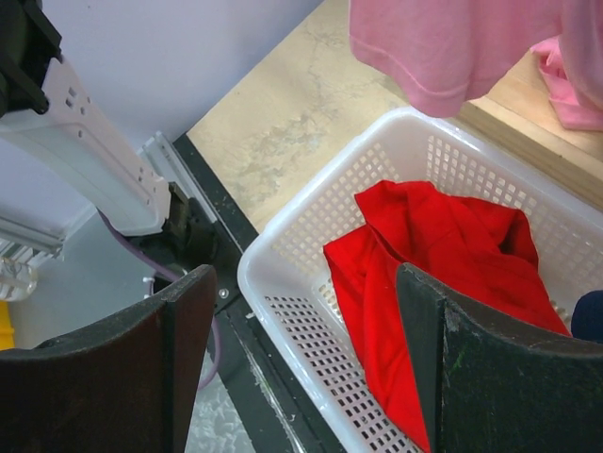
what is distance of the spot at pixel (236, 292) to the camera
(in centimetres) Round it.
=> Looks like 50 centimetres.
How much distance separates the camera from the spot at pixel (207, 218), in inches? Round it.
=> Roughly 23 inches from the viewpoint.
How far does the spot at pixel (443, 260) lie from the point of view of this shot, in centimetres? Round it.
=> Approximately 32 centimetres.
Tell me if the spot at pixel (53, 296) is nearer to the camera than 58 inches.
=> yes
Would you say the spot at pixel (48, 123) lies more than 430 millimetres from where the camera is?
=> no
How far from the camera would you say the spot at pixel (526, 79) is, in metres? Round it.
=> Around 0.45 metres.
